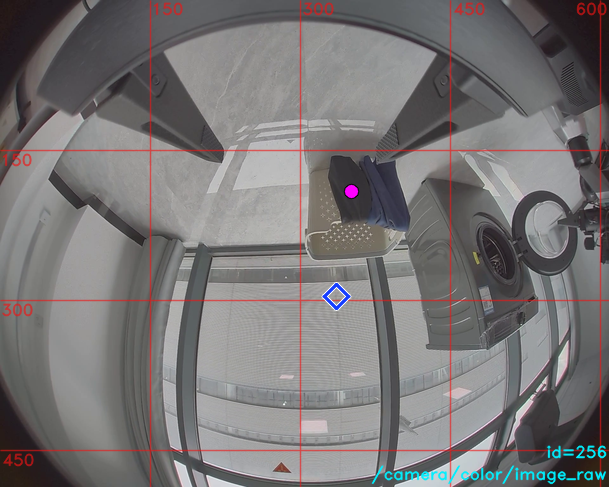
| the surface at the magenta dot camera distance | 554 millimeters |
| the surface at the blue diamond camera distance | 1245 millimeters |
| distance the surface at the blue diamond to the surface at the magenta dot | 918 millimeters |
